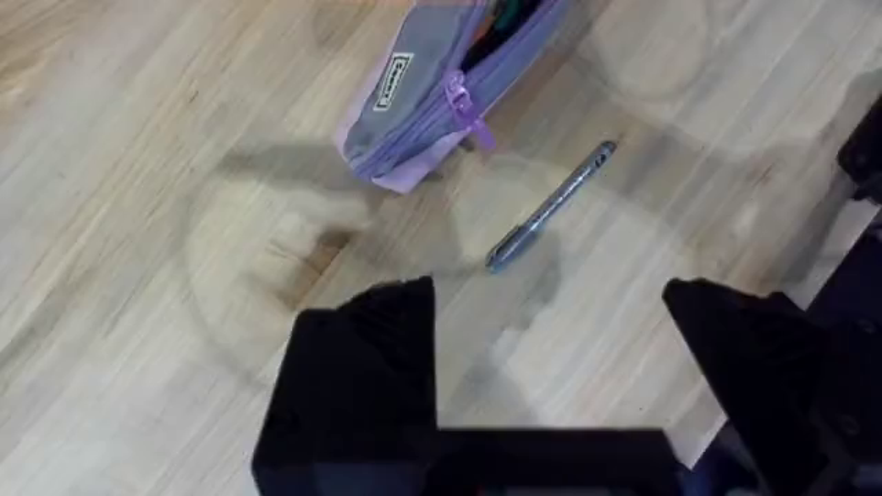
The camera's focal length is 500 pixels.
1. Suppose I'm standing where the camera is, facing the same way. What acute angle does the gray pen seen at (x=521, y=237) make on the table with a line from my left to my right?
About 43°.
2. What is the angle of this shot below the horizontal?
About 79°.
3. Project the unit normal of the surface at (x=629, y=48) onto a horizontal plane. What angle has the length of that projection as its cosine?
About 90°.
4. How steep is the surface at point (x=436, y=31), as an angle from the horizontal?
About 60°.
